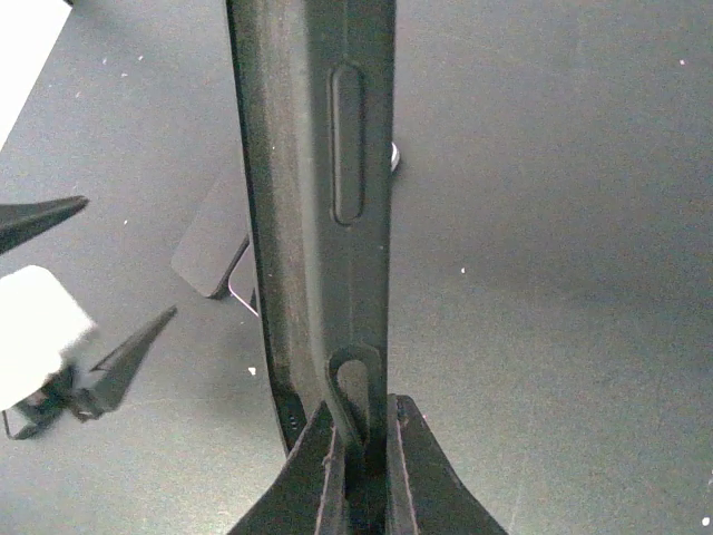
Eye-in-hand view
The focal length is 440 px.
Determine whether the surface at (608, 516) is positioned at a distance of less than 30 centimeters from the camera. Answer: Yes.
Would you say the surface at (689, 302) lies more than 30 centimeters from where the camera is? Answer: No.
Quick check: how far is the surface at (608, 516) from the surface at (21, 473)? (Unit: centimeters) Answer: 45.0
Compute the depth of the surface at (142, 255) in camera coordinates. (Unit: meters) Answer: 0.393
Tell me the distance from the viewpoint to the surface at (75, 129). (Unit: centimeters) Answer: 54.1
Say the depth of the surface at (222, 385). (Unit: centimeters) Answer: 30.3
